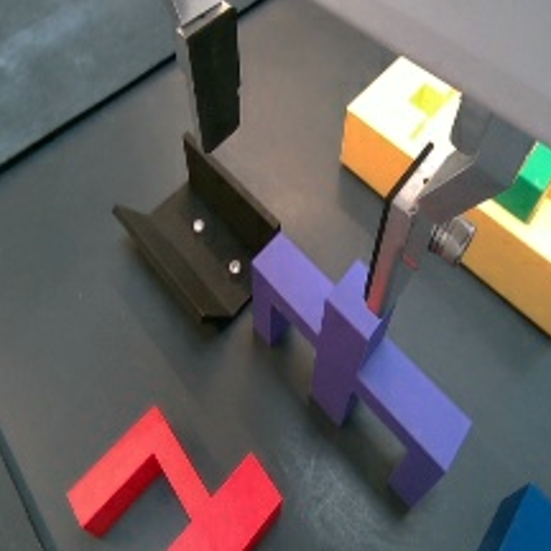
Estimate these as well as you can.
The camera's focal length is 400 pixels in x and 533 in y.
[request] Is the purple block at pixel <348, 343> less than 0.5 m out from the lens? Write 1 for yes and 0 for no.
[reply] 1
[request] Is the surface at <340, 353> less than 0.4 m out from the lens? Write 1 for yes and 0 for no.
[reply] 1
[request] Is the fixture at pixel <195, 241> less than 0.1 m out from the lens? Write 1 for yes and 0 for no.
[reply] 0
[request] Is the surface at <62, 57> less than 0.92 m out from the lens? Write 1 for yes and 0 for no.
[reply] 1
